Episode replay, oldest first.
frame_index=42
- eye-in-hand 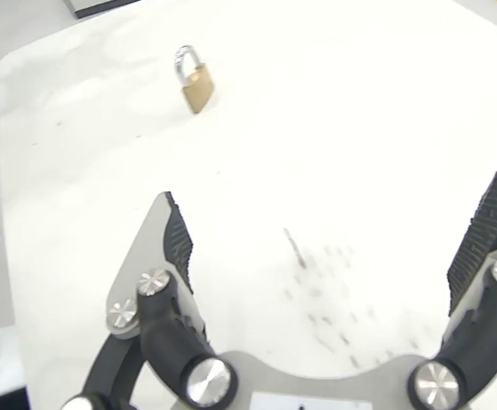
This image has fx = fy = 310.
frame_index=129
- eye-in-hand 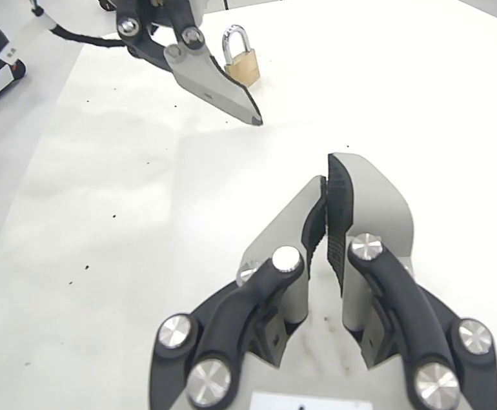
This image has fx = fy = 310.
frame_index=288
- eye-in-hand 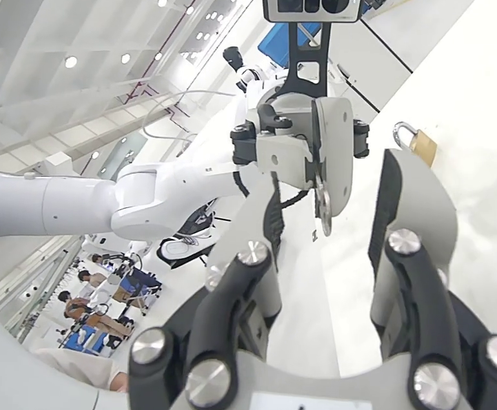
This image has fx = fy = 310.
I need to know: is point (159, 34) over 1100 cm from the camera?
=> no
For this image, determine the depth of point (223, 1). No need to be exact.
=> The camera is 561 cm from point (223, 1).
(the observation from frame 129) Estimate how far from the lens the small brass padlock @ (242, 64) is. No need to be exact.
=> It's roughly 32 cm from the lens.
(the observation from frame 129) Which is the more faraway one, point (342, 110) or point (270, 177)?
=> Point (342, 110) is farther.
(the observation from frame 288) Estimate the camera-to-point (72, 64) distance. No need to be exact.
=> Around 510 cm.
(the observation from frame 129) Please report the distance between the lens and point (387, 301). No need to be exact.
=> Point (387, 301) sits about 7 cm away.
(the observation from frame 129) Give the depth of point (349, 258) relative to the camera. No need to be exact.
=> The camera is 9 cm from point (349, 258).
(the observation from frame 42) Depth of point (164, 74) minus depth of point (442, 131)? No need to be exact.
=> Approximately 12 cm.
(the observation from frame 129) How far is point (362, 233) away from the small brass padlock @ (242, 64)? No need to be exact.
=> Best guess: 28 cm.
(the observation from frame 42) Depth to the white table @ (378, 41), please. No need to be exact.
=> It's about 34 cm away.
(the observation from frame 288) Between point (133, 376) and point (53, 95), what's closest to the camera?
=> Point (133, 376) is closer.
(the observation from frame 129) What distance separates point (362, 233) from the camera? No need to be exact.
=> Around 9 cm.
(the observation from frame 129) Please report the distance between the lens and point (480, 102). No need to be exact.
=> Estimated at 24 cm.
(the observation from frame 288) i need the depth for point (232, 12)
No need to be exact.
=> Maybe 566 cm.
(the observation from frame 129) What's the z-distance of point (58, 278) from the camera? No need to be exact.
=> 22 cm.
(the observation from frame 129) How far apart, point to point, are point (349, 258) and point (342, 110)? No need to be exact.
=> They're about 22 cm apart.
